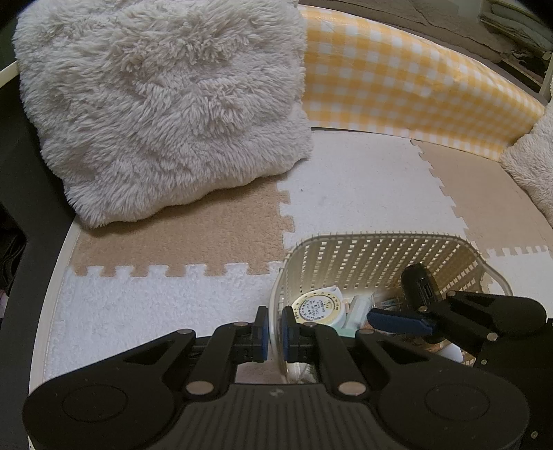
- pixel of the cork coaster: Cork coaster not found
